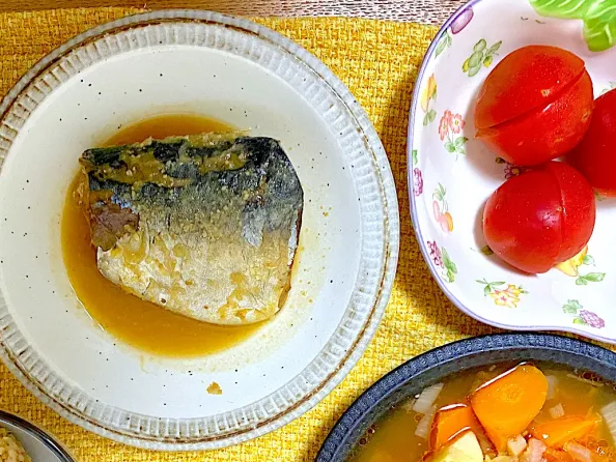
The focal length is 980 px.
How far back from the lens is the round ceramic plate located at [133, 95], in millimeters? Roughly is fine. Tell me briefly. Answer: 427 millimetres, roughly.
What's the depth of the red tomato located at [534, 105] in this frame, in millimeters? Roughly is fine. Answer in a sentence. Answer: The depth is 401 millimetres.
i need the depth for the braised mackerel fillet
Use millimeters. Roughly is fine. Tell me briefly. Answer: Roughly 418 millimetres.
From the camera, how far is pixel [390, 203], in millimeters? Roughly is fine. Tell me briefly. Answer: Looks like 422 millimetres.
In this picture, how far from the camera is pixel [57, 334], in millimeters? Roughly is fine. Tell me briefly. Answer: Looks like 431 millimetres.
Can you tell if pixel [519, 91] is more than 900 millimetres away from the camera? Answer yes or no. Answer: no
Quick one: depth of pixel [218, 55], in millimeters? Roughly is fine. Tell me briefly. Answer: Approximately 415 millimetres.
